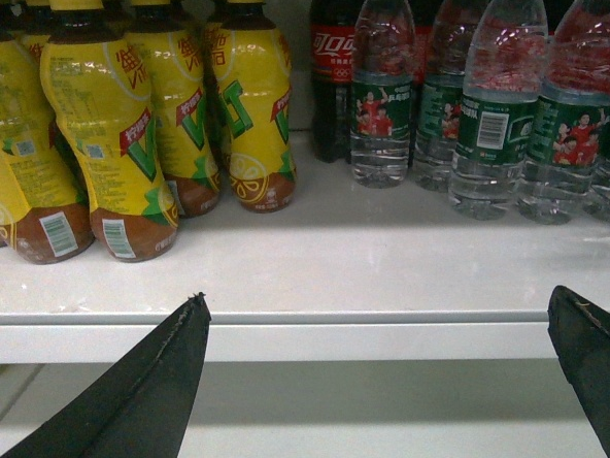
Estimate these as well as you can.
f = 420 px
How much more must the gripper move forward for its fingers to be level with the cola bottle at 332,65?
Approximately 0.401 meters
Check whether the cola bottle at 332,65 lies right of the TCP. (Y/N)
N
